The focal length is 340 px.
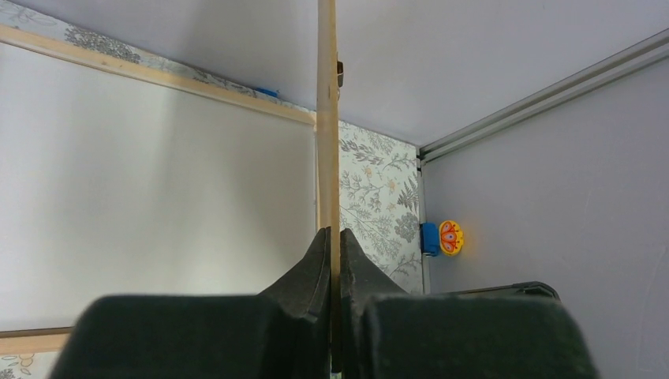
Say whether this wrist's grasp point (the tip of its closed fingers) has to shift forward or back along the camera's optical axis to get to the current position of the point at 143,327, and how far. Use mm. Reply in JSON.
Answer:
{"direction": "back", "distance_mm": 118}

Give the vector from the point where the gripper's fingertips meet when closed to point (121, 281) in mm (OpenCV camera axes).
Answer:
(-243, 81, 233)

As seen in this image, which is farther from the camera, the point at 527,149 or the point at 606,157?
the point at 527,149

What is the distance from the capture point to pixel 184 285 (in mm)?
417

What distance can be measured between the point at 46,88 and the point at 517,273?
27.84 inches

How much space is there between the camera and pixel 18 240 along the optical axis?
1.126ft

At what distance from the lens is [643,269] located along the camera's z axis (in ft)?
1.412

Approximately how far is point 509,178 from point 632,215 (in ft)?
0.609

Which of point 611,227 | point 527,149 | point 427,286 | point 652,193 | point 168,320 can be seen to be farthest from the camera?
point 427,286

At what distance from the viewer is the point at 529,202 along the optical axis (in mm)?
565

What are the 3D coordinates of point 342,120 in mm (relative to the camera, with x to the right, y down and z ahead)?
(9, -136, 636)

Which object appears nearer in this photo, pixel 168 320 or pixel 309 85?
pixel 168 320

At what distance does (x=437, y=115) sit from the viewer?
63.1 cm

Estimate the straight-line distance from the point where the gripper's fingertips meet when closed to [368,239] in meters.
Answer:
0.451

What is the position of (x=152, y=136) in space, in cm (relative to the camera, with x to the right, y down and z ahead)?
(-24.0, -7.4, 44.0)

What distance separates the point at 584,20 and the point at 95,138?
1.999ft

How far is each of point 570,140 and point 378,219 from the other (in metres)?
0.329

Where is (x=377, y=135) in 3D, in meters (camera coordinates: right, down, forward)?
(0.078, -0.114, 0.670)

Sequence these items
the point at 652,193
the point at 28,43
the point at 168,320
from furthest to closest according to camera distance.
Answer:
1. the point at 652,193
2. the point at 28,43
3. the point at 168,320

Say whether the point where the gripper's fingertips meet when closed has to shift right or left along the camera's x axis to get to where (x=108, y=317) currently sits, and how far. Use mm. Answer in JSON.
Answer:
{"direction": "left", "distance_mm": 21}

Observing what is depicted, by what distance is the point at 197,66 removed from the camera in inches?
19.79

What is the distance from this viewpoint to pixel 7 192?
0.348 meters

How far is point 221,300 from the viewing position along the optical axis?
0.033 meters

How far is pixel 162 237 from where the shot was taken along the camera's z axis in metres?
0.416

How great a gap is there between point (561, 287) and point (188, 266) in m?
0.530

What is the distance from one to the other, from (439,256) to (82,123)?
61.5 cm
